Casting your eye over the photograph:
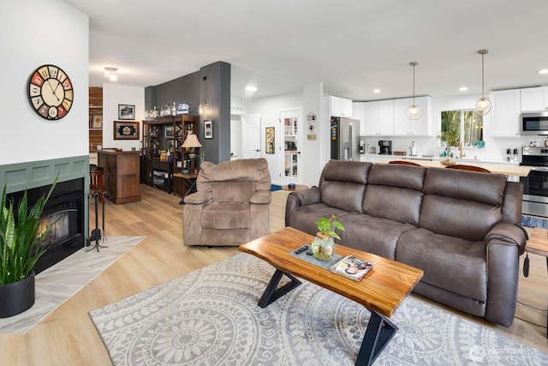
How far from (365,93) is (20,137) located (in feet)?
22.6

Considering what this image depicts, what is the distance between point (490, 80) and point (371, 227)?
5.00 meters

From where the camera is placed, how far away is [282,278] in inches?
104

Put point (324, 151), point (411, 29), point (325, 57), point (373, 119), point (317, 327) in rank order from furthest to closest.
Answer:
point (373, 119) → point (324, 151) → point (325, 57) → point (411, 29) → point (317, 327)

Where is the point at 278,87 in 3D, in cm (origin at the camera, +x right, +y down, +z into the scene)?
(11, -229, 710)

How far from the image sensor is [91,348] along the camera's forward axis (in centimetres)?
178

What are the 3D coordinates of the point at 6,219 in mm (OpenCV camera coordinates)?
(-1877, 252, 2070)

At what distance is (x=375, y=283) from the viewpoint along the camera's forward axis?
65.6 inches

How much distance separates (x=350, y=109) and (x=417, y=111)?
8.90 feet

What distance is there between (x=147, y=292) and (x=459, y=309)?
2.39 meters

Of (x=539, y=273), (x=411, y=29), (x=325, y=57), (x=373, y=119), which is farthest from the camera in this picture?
(x=373, y=119)

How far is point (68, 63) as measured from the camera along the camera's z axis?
10.0ft

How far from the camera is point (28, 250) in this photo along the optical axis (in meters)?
2.16

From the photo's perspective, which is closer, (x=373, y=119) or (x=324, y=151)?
(x=324, y=151)

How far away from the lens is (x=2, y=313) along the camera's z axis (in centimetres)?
204

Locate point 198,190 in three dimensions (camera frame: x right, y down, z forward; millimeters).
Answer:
(-960, 98, 3738)

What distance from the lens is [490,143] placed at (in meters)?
6.92

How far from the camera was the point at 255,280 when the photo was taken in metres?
2.61

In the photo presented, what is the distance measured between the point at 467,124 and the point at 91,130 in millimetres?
9346

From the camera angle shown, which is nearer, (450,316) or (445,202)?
(450,316)

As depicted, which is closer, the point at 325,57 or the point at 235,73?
the point at 325,57

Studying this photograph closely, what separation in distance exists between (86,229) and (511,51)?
5987 mm

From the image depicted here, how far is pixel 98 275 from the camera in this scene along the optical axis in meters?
2.72
